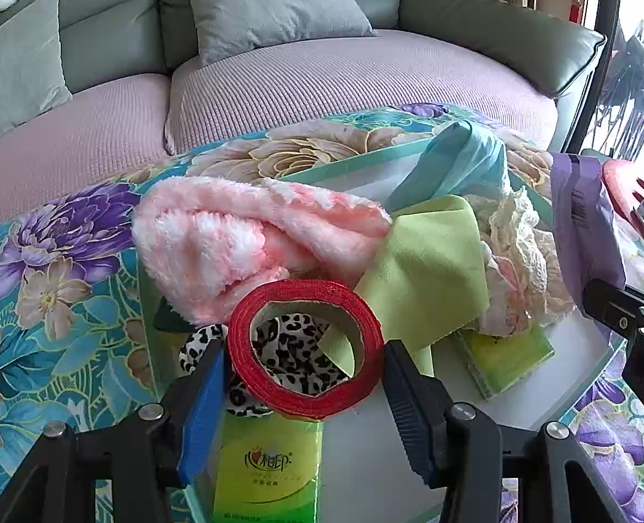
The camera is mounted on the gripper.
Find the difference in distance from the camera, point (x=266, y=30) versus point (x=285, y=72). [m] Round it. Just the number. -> 0.10
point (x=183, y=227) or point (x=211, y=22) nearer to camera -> point (x=183, y=227)
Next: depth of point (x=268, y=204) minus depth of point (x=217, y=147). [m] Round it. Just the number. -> -0.19
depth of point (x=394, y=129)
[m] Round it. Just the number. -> 0.35
